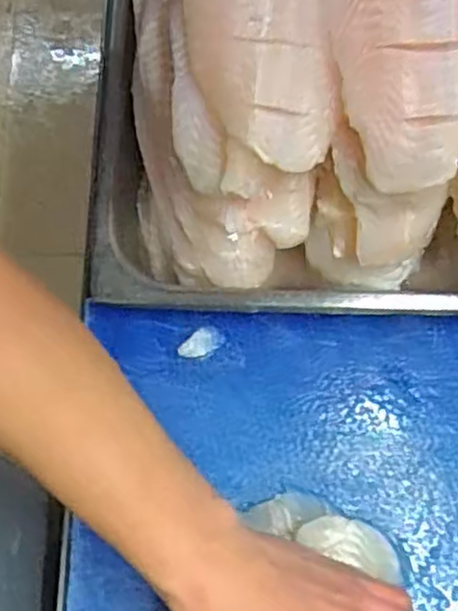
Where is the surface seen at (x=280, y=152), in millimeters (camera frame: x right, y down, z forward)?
(28, -83, 388)

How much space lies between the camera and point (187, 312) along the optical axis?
456 millimetres

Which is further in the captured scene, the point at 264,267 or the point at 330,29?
the point at 264,267

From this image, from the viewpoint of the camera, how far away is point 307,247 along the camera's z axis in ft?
1.536

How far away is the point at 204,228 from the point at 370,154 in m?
0.114

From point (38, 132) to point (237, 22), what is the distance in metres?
1.211

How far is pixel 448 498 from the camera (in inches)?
17.04

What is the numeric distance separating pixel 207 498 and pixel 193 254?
164 mm

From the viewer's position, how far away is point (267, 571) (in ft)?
1.117

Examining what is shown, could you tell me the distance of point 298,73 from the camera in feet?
1.236

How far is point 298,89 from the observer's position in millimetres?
378

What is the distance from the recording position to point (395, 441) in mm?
444

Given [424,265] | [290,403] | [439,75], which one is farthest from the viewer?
[424,265]

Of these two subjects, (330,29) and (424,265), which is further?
(424,265)

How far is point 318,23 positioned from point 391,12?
3.8 centimetres

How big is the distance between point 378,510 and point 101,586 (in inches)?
6.80

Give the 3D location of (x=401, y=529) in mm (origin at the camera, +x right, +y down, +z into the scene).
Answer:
(106, 137, 425)

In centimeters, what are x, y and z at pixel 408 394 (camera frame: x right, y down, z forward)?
(11.6, 5.8, 45.3)

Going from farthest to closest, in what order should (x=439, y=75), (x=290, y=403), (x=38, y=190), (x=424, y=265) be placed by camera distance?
(x=38, y=190) > (x=424, y=265) > (x=290, y=403) > (x=439, y=75)

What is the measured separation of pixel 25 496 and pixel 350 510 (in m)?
0.223

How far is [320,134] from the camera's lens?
1.280ft

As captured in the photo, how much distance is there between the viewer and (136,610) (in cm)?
40.9
